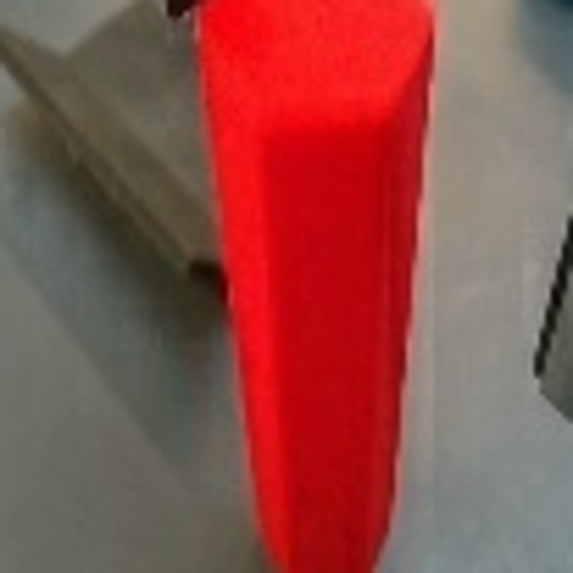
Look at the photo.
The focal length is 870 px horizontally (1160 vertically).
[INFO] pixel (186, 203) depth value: 30.8 cm
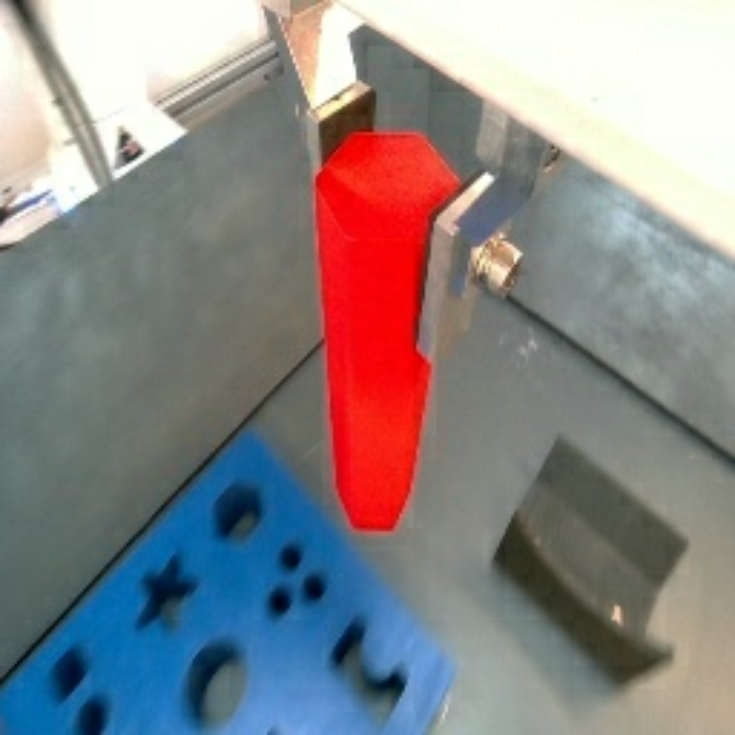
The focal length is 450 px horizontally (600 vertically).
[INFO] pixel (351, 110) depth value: 13.6 cm
